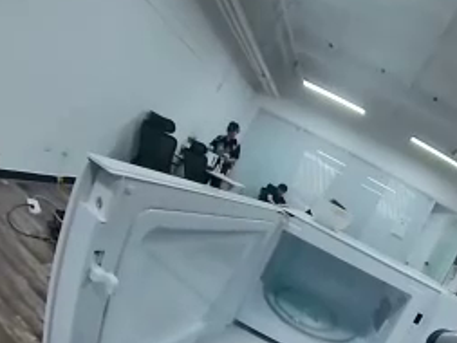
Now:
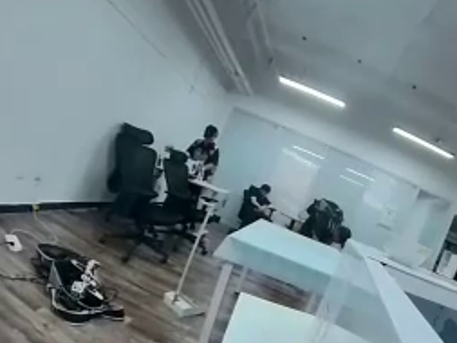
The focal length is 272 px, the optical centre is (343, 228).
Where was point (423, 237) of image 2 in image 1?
[436, 251]
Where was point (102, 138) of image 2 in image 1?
[128, 123]
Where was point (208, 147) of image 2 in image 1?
[231, 142]
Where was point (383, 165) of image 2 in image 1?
[402, 175]
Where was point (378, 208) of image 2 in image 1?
[392, 217]
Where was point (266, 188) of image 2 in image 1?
[283, 187]
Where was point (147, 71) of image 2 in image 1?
[176, 66]
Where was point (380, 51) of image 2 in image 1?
[402, 61]
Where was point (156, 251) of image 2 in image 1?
hidden
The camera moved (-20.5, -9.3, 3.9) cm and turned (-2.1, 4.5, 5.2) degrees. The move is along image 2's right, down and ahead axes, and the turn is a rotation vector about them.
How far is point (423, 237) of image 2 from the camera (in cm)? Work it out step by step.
Match in image 1: (436, 251)
Lens distortion: small
Corrected for the turn = (436, 251) rotated by (2.1, -4.5, -5.2) degrees = (414, 233)
Parallax in x = 414 - 423 = -9 px, too small to triangulate
Estimated depth ≈ 588.1 cm
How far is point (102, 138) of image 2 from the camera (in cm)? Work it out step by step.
Match in image 1: (128, 123)
Lens distortion: too large to triangulate
Estimated depth ≈ 240.4 cm
